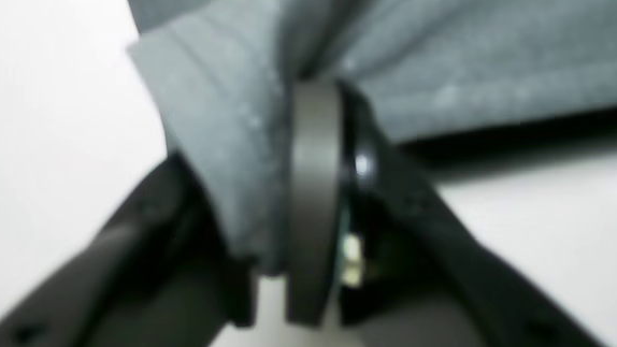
Tell me the distance between the camera and pixel x=411, y=251. I need it in millimetres.
About 84 mm.
Say which is more distant from the camera: pixel x=439, y=58 or pixel x=85, y=109.
Pixel x=85, y=109.
Camera-wise, pixel x=445, y=246 or pixel x=476, y=99, which is closer?
Pixel x=445, y=246.
What's the range from the camera to pixel x=89, y=135? I need it in millimetres.
About 194 mm.
